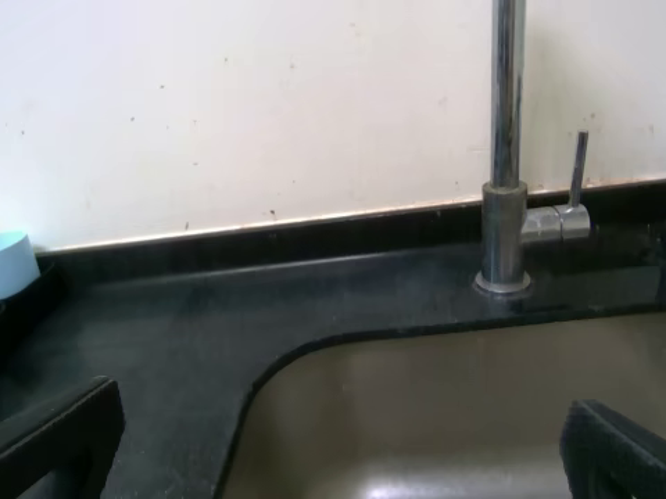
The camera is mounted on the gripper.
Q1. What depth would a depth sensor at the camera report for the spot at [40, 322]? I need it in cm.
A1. 48.6

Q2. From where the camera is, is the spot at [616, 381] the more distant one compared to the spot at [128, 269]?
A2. No.

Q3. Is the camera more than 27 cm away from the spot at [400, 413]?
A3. Yes.

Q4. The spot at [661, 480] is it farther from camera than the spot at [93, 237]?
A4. No.

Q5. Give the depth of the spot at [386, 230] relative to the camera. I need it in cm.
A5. 50.5

